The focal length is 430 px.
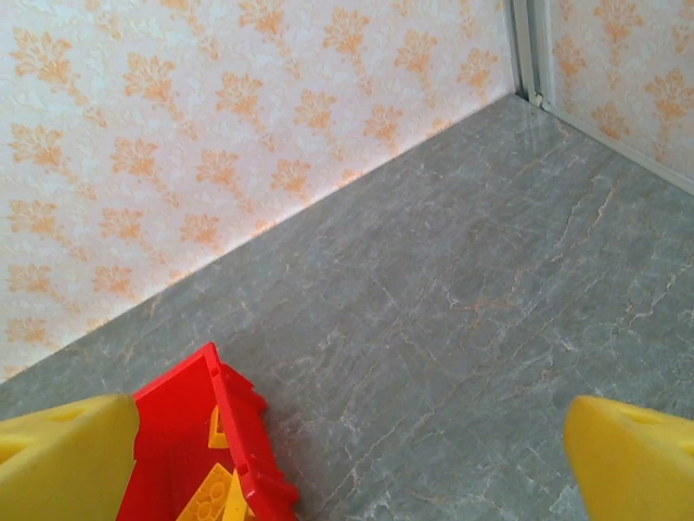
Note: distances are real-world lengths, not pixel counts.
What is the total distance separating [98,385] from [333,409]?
32.5 centimetres

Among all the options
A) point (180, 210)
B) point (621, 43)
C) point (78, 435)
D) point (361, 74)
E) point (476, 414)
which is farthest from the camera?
point (180, 210)

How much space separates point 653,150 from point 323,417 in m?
0.444

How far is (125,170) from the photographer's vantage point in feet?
1.639

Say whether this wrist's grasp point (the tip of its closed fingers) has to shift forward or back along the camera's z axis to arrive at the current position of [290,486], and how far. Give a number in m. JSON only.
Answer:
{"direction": "forward", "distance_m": 0.229}

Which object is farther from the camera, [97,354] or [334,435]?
[97,354]

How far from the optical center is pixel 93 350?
559mm

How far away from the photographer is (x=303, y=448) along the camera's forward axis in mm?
359

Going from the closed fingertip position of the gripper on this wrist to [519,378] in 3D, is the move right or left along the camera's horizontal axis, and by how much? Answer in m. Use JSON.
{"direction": "right", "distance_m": 0.130}

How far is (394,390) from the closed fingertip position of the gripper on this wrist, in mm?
281

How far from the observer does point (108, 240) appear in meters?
0.545

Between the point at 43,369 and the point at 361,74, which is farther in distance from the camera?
the point at 43,369

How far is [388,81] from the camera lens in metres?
0.533

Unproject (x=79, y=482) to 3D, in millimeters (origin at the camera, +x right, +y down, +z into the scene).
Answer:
(-48, 40, 75)

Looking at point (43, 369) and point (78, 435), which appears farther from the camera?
point (43, 369)

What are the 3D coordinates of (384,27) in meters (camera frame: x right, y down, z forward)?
(0.039, -0.267, 0.491)

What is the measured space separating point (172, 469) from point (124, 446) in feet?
1.164

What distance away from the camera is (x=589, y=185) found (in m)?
0.416

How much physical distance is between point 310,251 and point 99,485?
43.8 cm

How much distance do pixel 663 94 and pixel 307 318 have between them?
1.371 feet

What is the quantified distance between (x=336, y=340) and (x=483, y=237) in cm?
17.9

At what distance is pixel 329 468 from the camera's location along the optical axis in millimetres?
340

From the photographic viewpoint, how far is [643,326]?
31.5 centimetres

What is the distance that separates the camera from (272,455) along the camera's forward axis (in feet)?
1.163

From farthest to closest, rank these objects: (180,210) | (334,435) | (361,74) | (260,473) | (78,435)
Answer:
(180,210) > (361,74) > (334,435) > (260,473) > (78,435)

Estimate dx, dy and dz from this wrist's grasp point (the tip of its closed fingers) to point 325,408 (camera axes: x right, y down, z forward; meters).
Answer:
(-0.023, 0.099, 0.281)

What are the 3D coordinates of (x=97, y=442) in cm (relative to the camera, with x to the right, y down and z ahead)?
(-4.8, 3.5, 7.9)
